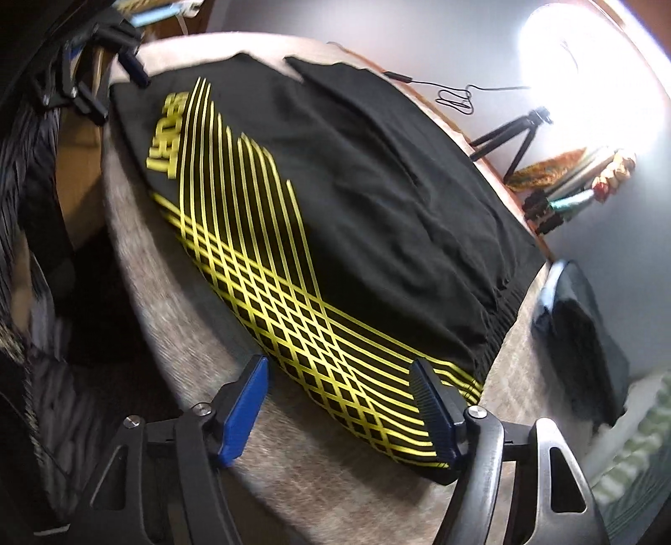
Question: Any waistband in view?
Answer: yes

Question: Point to the black pants, then give the depth in cm.
Answer: (x=356, y=201), 17.1 cm

